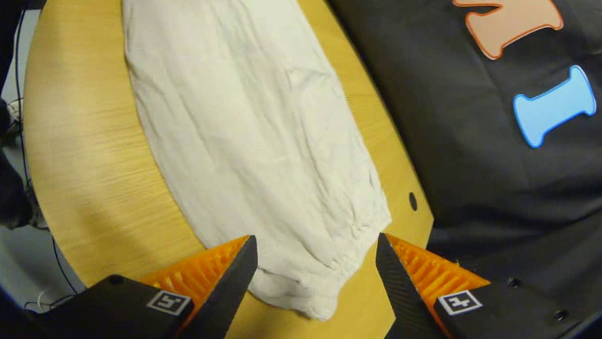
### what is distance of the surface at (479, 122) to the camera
54.6 cm

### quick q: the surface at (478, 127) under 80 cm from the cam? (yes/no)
yes

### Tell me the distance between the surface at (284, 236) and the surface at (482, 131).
61.9 cm

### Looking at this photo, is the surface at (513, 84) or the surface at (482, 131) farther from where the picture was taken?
the surface at (482, 131)

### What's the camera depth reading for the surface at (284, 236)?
23.9 cm

